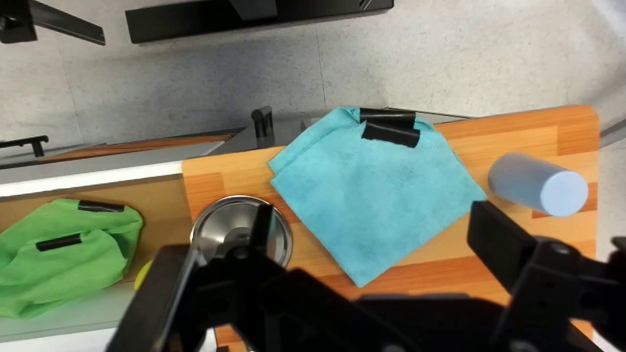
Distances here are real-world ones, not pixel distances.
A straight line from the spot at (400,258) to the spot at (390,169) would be 9.1 cm long.
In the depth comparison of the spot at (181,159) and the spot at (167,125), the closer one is the spot at (181,159).
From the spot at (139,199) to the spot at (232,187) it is 16.2 cm.
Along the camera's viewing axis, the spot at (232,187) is 34.7 cm out.
